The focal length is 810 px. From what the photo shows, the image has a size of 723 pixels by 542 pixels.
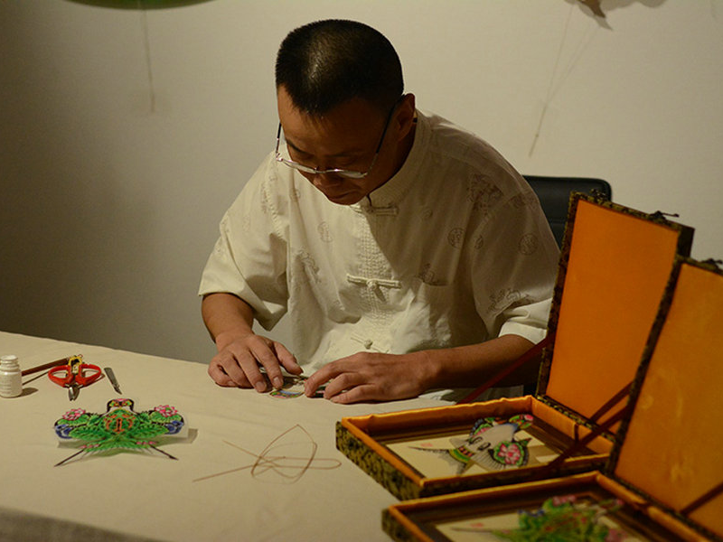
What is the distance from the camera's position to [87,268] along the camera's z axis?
3236 mm

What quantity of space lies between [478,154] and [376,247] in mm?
297

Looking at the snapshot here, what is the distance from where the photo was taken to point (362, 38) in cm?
144

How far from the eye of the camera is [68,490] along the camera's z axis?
1.04m

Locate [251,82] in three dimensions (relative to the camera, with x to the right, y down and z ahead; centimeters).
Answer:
(-38, -66, 282)

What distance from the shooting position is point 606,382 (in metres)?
1.12

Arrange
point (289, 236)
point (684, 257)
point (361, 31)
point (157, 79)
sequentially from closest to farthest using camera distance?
point (684, 257) < point (361, 31) < point (289, 236) < point (157, 79)

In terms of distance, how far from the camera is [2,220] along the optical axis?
3301mm

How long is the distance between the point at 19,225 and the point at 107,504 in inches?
101

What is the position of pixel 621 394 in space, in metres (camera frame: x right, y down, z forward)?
(0.35, 0.17, 1.09)

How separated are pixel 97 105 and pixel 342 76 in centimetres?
195

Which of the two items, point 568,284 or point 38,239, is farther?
point 38,239

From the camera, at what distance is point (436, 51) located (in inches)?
101

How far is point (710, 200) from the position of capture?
2.34 metres

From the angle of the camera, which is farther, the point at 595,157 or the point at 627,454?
the point at 595,157

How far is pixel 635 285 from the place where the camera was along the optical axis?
108cm

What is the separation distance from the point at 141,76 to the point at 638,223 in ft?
7.67

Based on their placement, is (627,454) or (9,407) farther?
(9,407)

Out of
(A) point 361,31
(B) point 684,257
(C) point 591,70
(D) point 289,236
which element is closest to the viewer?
(B) point 684,257

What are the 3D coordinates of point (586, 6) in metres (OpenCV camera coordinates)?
(0.66, -0.77, 2.36)

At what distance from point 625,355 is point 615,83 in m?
1.50

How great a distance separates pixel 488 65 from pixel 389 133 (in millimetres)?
1125

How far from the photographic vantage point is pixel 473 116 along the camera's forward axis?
8.41ft
